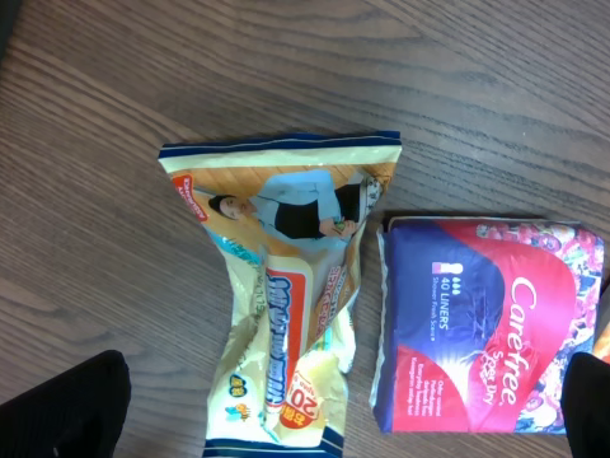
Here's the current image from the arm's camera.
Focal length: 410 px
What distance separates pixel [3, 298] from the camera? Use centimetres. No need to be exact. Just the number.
32

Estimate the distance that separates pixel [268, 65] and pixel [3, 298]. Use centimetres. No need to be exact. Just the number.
26

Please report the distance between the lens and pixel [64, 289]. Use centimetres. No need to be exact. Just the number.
31

